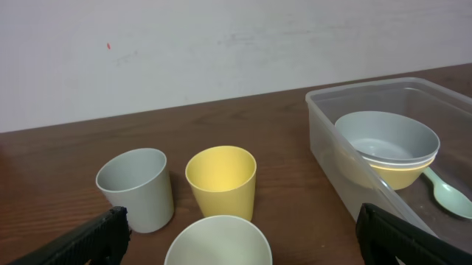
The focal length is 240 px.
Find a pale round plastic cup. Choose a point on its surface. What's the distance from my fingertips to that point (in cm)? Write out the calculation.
Where the fingertips would meet: pixel (235, 217), depth ≈ 9.5 cm
Pale round plastic cup: pixel (122, 173), depth ≈ 29.4 cm
Ahead = object depth - fingertip depth = 29.4 - 9.5 = 19.9 cm
Right of the fingertips ≈ -14.2 cm
Down from the fingertips ≈ 1.6 cm
Total distance = √(ahead² + right² + down²) = √(19.9² + (-14.2)² + 1.6²) = 24.5 cm
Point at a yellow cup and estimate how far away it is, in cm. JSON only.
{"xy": [220, 170], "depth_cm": 30.0}
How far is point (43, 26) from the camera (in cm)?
47.0
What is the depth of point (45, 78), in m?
0.521
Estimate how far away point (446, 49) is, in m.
0.595
